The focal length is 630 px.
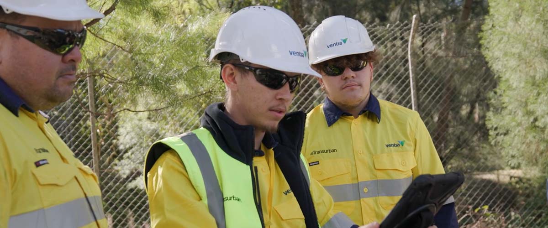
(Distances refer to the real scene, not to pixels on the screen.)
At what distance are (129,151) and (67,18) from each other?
441 centimetres

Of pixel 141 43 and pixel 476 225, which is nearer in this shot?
pixel 141 43

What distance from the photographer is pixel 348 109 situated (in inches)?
149

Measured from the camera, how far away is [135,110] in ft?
18.1

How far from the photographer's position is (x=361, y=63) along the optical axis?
12.5ft

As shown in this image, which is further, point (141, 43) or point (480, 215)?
point (480, 215)

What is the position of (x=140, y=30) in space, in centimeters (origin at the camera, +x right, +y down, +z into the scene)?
(-106, -66, 497)

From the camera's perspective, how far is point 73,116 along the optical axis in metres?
6.38

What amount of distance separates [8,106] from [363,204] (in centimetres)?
208

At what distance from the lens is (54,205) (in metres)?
2.02

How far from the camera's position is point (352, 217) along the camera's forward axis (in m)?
3.53

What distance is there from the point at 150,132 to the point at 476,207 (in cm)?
387

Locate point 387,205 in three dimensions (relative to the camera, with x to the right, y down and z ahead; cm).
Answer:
(64, 52, 354)

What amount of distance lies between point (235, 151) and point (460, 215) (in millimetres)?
5344

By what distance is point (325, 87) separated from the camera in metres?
3.82

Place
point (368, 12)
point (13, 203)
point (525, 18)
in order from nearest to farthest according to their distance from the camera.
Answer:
1. point (13, 203)
2. point (525, 18)
3. point (368, 12)

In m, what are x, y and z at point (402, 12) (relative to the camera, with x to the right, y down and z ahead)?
(2.13, -1.68, 10.41)

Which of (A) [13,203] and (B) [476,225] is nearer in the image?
(A) [13,203]

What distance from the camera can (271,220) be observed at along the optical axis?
263 centimetres

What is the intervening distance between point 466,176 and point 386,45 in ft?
6.34

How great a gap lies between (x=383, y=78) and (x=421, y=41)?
1.92 feet

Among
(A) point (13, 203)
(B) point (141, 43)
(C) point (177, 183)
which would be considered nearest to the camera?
(A) point (13, 203)

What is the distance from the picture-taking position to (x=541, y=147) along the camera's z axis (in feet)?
22.5
